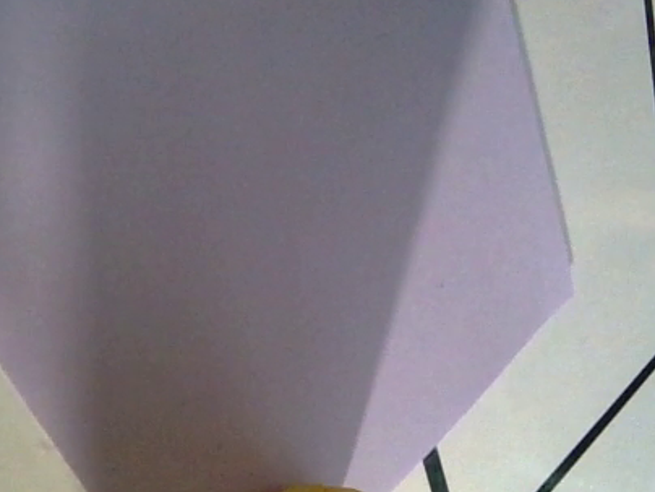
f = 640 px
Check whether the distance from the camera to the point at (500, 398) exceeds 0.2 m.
no
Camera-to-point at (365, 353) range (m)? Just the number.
0.099
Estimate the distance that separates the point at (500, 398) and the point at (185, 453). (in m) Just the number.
0.068
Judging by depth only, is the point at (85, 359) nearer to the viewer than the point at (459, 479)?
yes
